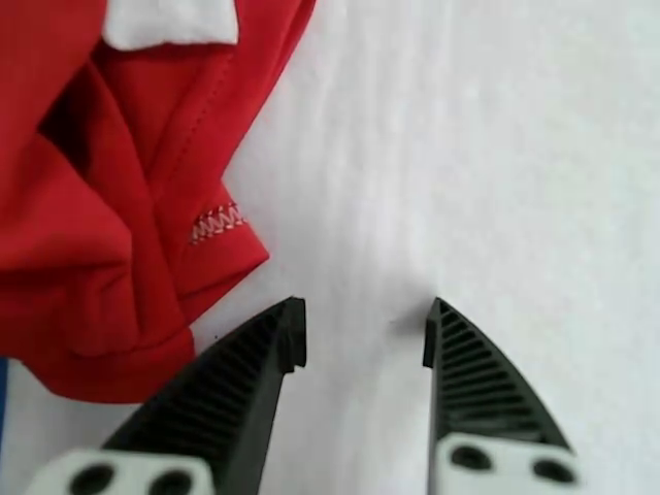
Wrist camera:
The distance from the camera to the crumpled red shirt at (104, 206) is 10.2cm.
The estimated depth of the surface at (637, 340) from the camera is 11.5cm.
Between the crumpled red shirt at (104, 206) and the surface at (425, 368), the distance is 8.9cm.
Of the surface at (655, 338) and the surface at (62, 52), the camera is closer to the surface at (62, 52).
